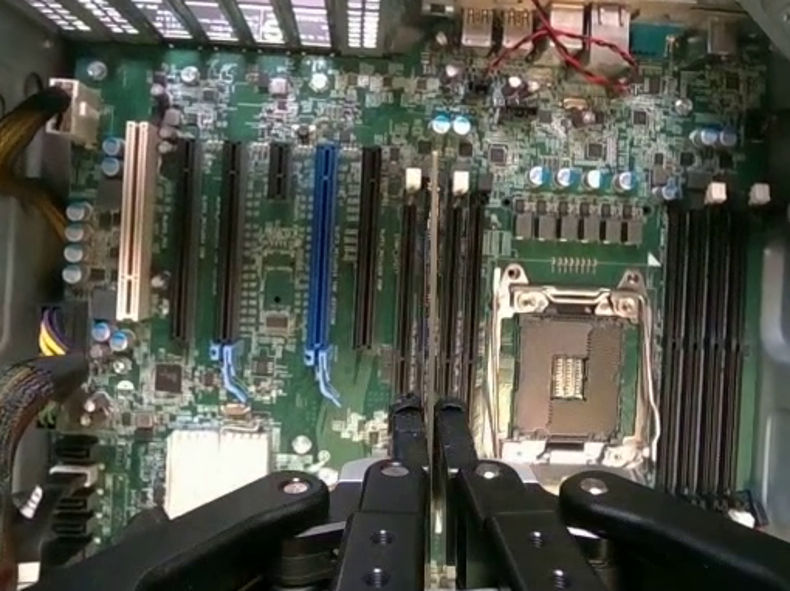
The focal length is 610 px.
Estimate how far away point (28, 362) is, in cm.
20.3
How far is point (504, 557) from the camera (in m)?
0.082
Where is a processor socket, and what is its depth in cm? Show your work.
Location: (575, 368)
Edges: (488, 360), (652, 369)
Size in the image = sqrt((652 - 488)^2 + (369 - 360)^2) = 164 px
Physical size ≈ 7.7 cm
Distance = focal length * physical size / size in the image = 610 * 7.7 / 164 = 28.6 cm
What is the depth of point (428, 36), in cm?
28.0
